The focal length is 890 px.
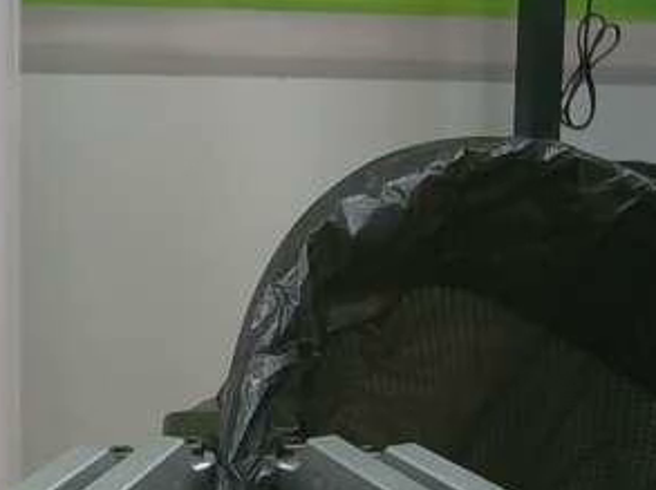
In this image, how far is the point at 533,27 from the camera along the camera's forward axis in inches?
43.14

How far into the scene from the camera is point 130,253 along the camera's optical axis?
1119 millimetres

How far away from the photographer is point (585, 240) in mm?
296

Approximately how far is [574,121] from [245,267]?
50.0 centimetres

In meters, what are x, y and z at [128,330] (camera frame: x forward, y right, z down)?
(1.128, -0.260, 0.112)

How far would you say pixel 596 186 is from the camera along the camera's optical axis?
0.934ft

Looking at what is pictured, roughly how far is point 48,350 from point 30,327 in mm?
37

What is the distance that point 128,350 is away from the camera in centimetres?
113.1

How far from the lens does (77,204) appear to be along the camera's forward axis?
1.093 m

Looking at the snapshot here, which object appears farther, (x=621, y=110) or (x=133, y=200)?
(x=621, y=110)

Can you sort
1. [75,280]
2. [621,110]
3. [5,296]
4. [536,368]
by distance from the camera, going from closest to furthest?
[536,368]
[5,296]
[75,280]
[621,110]

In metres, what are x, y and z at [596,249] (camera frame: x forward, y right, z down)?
(0.298, 0.084, 0.001)

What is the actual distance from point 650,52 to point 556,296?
1091 millimetres

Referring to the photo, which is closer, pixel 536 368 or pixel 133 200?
pixel 536 368

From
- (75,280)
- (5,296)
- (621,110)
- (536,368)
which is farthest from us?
(621,110)

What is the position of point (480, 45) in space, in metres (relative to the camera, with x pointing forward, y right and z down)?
(1.224, 0.200, -0.268)

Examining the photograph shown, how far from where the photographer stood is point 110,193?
1104mm

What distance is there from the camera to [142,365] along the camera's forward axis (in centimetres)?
113.8

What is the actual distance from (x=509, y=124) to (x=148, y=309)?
21.42 inches

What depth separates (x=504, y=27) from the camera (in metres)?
1.231

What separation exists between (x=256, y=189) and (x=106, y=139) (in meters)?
0.206

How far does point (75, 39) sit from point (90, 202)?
0.208 m

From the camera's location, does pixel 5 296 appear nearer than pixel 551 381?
No
